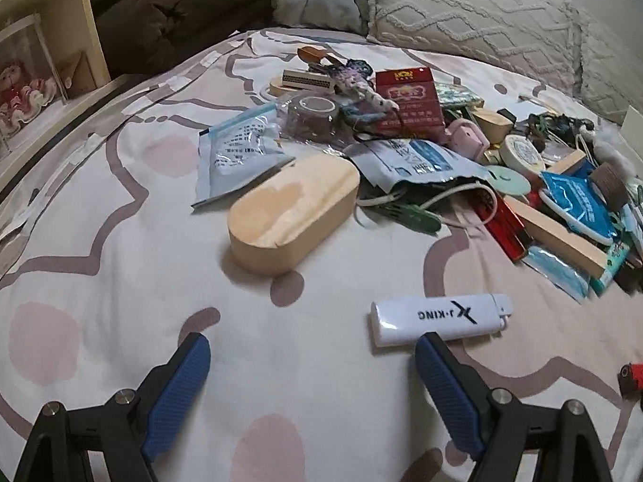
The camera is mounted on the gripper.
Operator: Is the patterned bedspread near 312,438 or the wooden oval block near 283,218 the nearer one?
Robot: the patterned bedspread
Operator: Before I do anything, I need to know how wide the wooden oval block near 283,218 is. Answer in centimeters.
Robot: around 4.2 centimeters
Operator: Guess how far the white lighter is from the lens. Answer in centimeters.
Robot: around 11.8 centimeters
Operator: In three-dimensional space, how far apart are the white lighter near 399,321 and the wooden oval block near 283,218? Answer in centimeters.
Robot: around 6.9 centimeters
